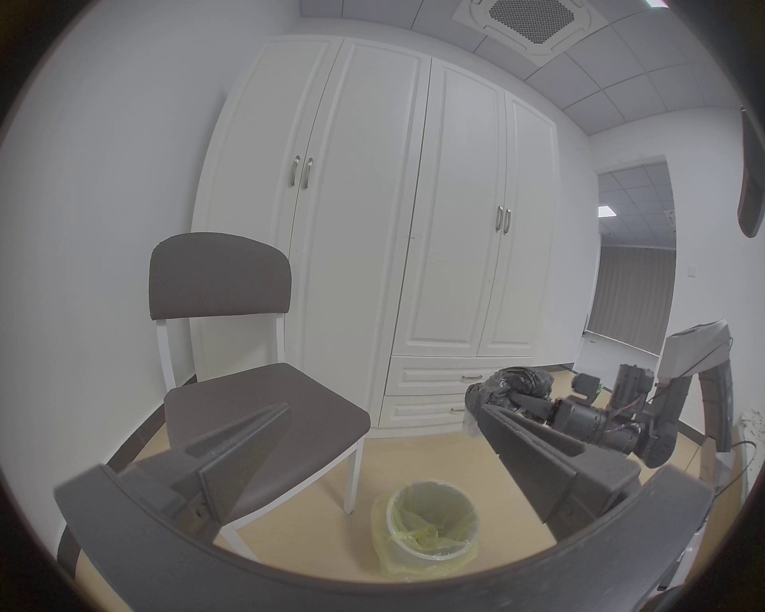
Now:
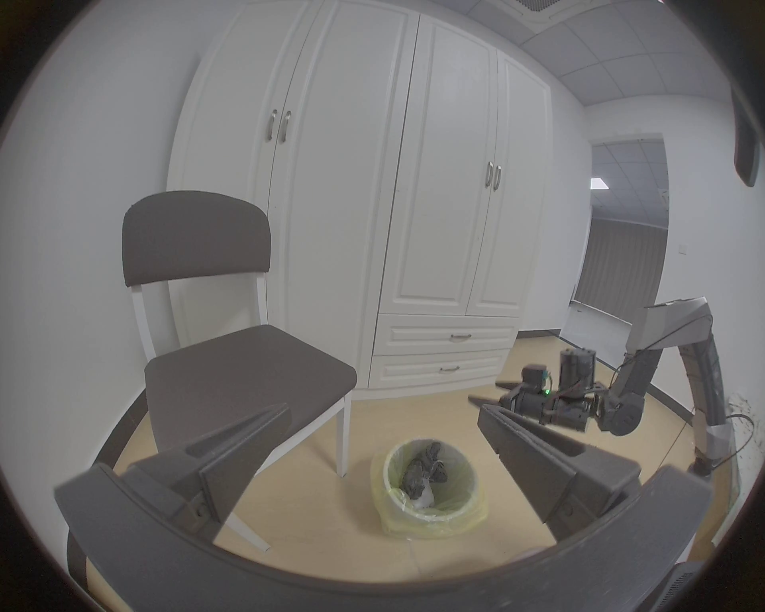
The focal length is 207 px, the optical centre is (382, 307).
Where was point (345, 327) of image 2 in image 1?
[358, 368]
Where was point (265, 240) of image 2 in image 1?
[286, 283]
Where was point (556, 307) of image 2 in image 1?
[568, 340]
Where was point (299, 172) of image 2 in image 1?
[319, 219]
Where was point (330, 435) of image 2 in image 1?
[341, 473]
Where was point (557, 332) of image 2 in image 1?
[570, 366]
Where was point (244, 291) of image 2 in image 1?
[262, 329]
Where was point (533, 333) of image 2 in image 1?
[546, 368]
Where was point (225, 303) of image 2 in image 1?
[243, 338]
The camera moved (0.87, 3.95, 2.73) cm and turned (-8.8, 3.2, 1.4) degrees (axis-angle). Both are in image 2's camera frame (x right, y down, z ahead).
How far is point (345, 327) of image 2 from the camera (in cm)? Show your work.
In image 1: (358, 368)
Lens distortion: small
Without the rotation = (358, 368) rotated by (8.8, -3.2, -1.4) degrees = (348, 336)
Parallax in y = 336 - 327 = 9 px, too small to triangulate
Depth: about 76.5 cm
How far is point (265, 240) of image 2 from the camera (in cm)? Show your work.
In image 1: (286, 283)
Lens distortion: too large to triangulate
Depth: about 52.4 cm
